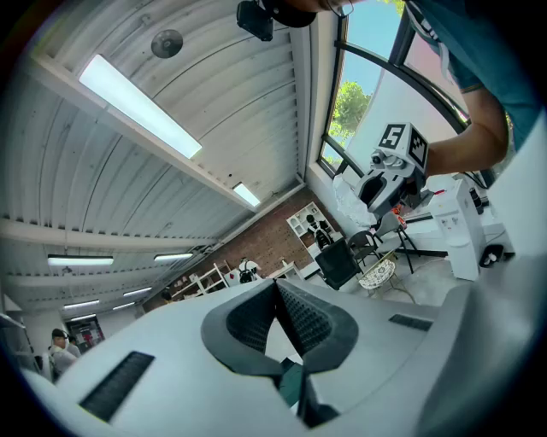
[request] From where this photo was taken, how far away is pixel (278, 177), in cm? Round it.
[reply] About 492 centimetres from the camera.
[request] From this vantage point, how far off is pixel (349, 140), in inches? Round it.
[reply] The depth is 111 inches.
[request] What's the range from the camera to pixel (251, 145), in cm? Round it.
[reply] I'd say 281 centimetres.
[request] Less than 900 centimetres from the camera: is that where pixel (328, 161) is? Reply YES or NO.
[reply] YES.
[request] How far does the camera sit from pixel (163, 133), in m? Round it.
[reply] Maybe 1.11 metres.
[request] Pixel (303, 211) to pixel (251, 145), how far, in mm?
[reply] 3716 millimetres
